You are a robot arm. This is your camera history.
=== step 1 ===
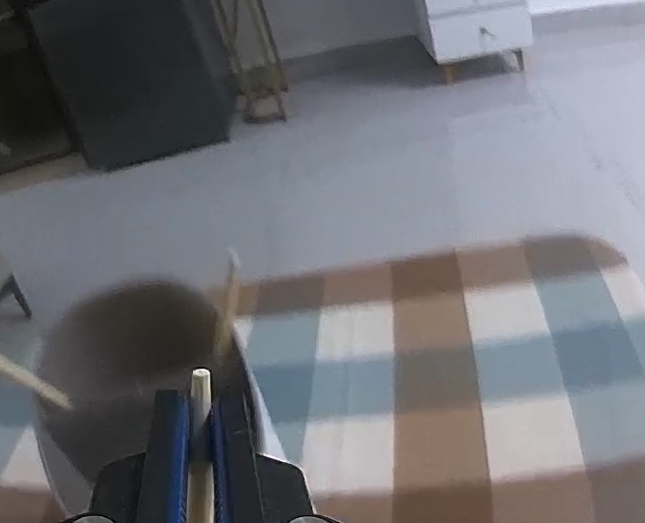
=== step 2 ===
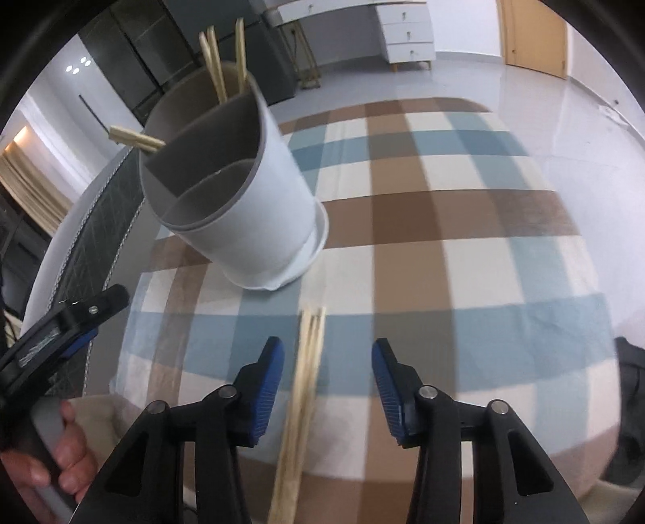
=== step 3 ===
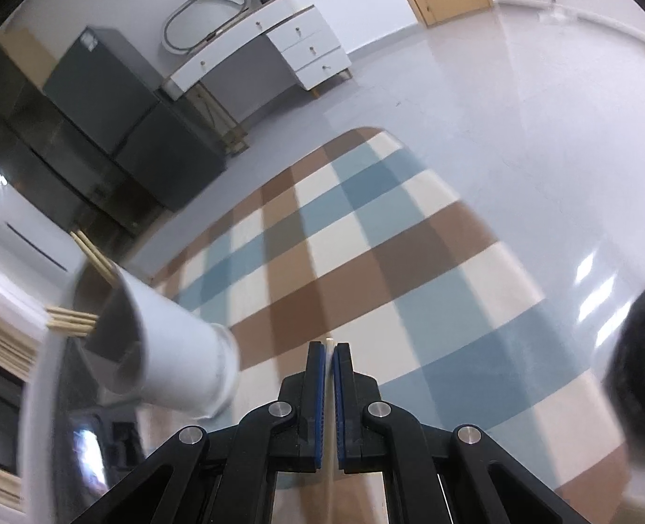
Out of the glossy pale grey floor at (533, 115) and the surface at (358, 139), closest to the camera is the surface at (358, 139).
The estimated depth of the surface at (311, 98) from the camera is 1.73 m.
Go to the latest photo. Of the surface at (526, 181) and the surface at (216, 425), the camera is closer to the surface at (216, 425).
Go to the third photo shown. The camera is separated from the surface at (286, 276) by 0.33 m.
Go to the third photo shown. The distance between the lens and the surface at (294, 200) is 0.41 m.
